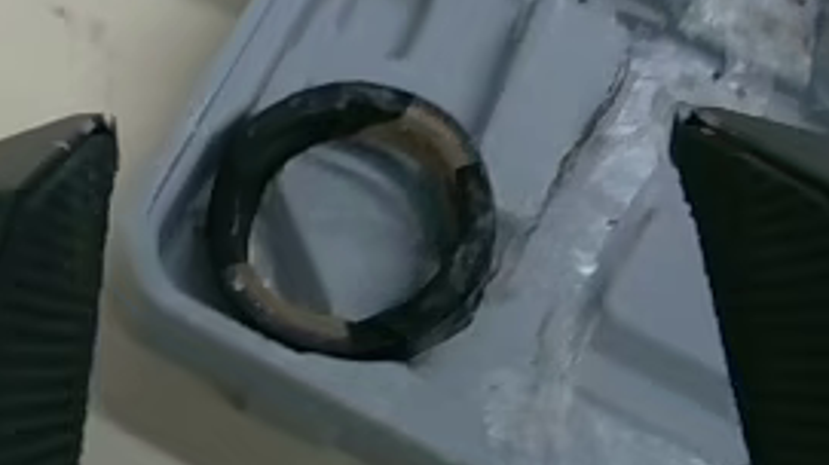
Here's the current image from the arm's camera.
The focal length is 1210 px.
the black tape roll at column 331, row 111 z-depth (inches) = 7.4
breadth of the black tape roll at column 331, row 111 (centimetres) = 4.2
